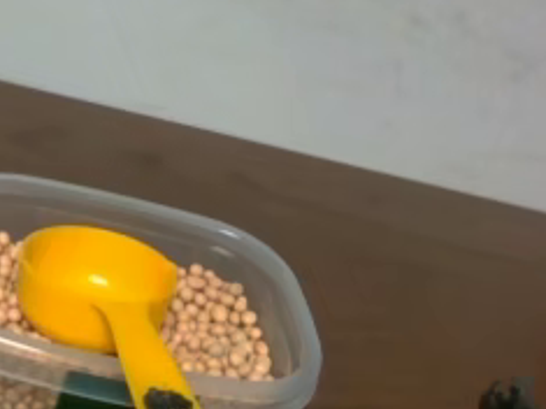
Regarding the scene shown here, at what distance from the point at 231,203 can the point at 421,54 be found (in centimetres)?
22.4

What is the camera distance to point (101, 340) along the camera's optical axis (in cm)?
26.8

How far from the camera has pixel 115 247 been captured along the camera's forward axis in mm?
319

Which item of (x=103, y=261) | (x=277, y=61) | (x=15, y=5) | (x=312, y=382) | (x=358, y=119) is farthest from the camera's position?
(x=358, y=119)

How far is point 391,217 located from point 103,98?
9.61 inches

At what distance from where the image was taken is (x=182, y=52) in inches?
23.82

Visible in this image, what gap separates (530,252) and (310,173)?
0.18m

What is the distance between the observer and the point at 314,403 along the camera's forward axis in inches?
15.13

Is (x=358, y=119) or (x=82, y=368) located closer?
(x=82, y=368)

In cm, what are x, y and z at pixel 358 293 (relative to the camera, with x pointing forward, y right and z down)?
(49.5, 5.0, 5.6)

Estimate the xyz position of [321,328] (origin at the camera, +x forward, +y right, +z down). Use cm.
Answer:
(44.5, 2.5, 7.0)

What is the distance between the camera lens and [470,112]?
700 millimetres

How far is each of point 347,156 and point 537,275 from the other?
0.573 feet

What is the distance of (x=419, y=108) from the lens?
68.5 centimetres

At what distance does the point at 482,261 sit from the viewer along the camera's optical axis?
605 millimetres

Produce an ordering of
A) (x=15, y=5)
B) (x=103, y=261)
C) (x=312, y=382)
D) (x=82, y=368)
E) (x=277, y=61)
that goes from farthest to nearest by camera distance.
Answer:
(x=277, y=61), (x=15, y=5), (x=103, y=261), (x=312, y=382), (x=82, y=368)

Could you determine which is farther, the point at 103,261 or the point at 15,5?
the point at 15,5

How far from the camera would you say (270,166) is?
0.62 metres

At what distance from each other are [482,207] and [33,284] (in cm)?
50.1

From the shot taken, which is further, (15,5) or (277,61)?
(277,61)

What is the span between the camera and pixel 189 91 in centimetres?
62.4

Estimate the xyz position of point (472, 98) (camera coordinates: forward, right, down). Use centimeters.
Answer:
(69.3, 16.0, -8.8)

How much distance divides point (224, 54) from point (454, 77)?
195 mm
